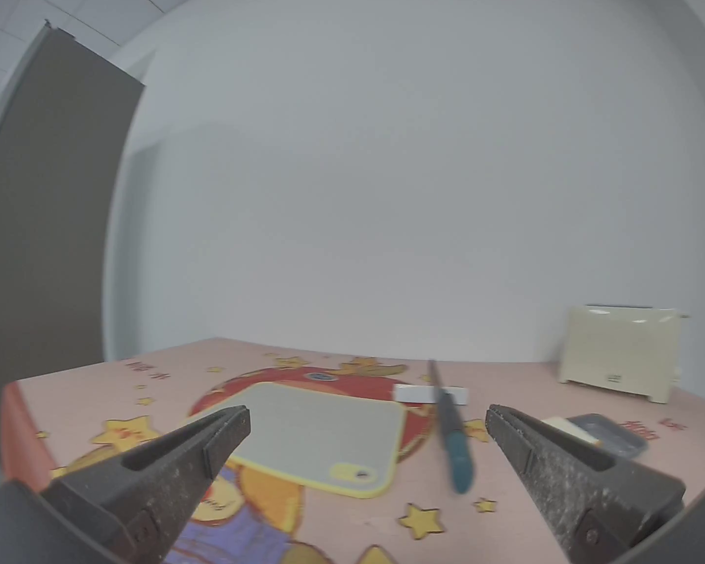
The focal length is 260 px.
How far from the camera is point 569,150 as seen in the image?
55.3 centimetres

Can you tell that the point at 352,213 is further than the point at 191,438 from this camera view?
Yes

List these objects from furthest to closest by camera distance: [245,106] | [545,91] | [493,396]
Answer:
[245,106] → [545,91] → [493,396]

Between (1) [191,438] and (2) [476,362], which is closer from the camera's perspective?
(1) [191,438]

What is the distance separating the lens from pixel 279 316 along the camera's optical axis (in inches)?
28.64

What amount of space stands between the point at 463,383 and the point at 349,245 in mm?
439

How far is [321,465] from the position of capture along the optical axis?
227 mm

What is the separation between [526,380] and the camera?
0.446 meters

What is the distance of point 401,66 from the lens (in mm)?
668

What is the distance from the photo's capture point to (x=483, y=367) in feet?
1.829

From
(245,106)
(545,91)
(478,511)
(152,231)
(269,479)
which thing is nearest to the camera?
(478,511)

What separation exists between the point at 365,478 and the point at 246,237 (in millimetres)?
726

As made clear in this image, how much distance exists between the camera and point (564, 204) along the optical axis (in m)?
0.561

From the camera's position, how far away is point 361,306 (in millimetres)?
677

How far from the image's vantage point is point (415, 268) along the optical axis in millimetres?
649

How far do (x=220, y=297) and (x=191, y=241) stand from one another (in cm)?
24.0

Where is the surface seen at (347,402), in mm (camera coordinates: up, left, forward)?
(-190, 8, 386)

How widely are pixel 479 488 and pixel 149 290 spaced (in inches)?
45.35

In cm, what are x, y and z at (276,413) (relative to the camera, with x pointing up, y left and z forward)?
(-18.5, 10.8, 33.3)

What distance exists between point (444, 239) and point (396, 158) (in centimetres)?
26.0

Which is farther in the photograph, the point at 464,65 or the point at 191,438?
the point at 464,65

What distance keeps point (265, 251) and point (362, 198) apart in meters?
0.320

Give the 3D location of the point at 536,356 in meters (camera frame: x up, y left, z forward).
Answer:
(-0.194, -0.481, 0.569)
